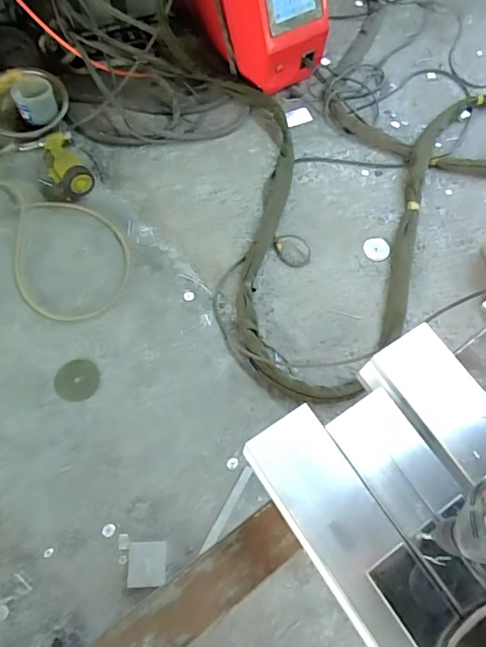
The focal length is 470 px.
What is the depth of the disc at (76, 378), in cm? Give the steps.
Opposite edges: (53, 380), (100, 380)
True size across the view: about 11.9 cm
Apparent size = 100 - 53 = 47 px
Depth = focal length * true size / apparent size = 470 * 11.9 / 47 = 119.0 cm
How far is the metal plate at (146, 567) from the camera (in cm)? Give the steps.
Opposite edges: (146, 541), (146, 588)
True size across the view: about 10.2 cm
Apparent size = 588 - 541 = 47 px
Depth = focal length * true size / apparent size = 470 * 10.2 / 47 = 102.0 cm
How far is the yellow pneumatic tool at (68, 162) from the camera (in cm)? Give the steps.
Opposite edges: (46, 136), (83, 197)
True size across the view: about 21.3 cm
Apparent size = sqrt((83 - 46)^2 + (197 - 136)^2) = 71 px
Depth = focal length * true size / apparent size = 470 * 21.3 / 71 = 141.0 cm
